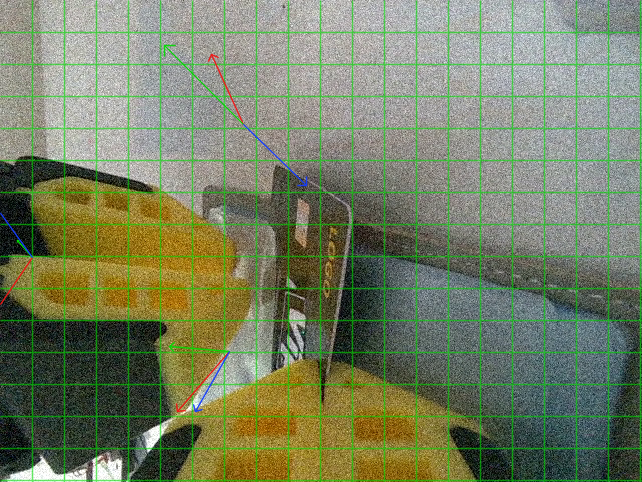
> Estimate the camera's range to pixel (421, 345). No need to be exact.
Around 92 mm
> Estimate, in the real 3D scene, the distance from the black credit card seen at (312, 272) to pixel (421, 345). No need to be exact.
Around 31 mm
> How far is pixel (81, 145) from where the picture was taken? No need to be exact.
Around 336 mm
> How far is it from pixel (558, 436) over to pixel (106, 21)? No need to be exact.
Around 309 mm
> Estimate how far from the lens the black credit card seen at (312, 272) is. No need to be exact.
Around 91 mm
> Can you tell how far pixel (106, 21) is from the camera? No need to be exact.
Around 250 mm
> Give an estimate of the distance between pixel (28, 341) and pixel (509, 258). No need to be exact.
Around 96 mm
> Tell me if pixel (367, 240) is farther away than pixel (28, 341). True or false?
True
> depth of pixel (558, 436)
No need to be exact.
Around 71 mm
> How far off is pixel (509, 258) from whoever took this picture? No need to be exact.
Around 78 mm
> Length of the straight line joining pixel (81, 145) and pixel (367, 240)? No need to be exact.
Around 328 mm
